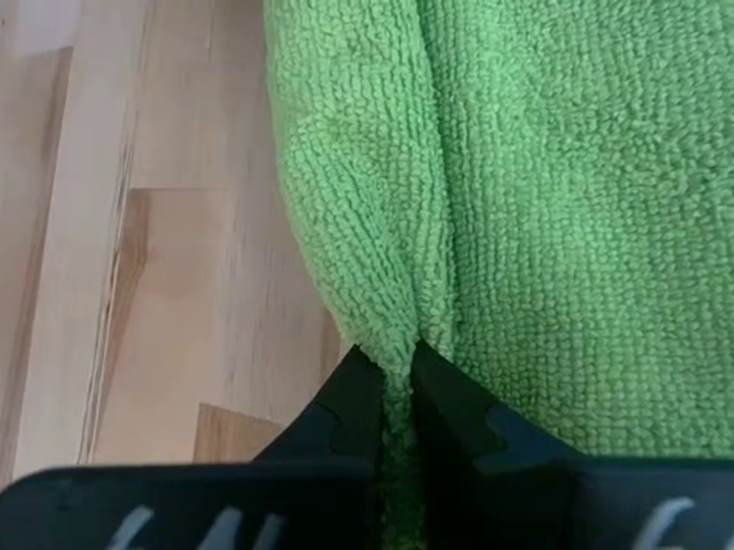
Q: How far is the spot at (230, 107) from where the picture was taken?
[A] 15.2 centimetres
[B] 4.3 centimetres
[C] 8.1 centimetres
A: [A]
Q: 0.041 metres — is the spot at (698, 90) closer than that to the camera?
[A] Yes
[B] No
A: [B]
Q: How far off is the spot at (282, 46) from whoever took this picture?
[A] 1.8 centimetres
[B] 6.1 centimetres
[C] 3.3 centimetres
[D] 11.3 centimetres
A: [D]
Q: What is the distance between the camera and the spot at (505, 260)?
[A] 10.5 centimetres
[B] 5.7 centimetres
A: [A]
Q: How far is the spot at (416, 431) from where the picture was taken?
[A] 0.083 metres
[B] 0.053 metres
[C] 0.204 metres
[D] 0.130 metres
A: [A]
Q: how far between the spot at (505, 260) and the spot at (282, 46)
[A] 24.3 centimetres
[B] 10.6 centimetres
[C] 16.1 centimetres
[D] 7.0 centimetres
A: [D]
